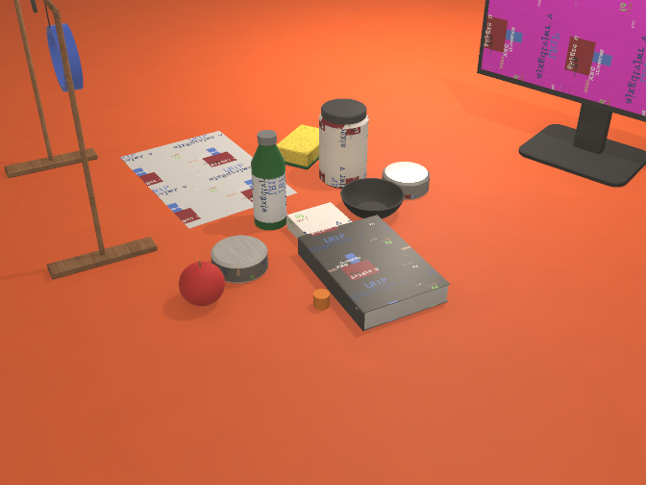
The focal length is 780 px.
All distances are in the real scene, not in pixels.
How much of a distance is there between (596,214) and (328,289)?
0.515 m

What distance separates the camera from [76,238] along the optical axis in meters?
1.267

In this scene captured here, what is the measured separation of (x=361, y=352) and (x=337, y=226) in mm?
263

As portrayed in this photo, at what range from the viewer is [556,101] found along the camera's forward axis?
172.7 centimetres

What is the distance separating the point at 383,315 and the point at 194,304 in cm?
26.6

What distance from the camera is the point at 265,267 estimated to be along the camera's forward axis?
46.46 inches

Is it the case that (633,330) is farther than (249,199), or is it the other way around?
(249,199)

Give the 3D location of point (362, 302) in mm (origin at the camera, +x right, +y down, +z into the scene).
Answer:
(55, 83, 1076)

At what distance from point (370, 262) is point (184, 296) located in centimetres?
27.5

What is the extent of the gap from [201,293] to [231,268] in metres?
0.077

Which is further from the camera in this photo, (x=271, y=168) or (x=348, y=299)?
(x=271, y=168)

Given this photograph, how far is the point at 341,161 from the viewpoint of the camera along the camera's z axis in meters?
1.363

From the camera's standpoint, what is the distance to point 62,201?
136.0 centimetres

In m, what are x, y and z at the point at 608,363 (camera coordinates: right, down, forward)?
(0.382, 0.161, 1.020)

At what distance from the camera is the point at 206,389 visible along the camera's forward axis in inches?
38.79

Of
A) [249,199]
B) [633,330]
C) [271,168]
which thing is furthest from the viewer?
[249,199]

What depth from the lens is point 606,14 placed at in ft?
4.454

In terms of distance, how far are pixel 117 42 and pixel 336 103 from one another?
0.881 m

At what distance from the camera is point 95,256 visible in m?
1.204

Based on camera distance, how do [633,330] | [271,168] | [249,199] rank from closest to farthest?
[633,330] < [271,168] < [249,199]

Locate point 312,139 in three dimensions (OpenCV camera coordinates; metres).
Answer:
(-0.019, -0.198, 1.488)

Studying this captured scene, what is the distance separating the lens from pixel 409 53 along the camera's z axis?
6.451ft
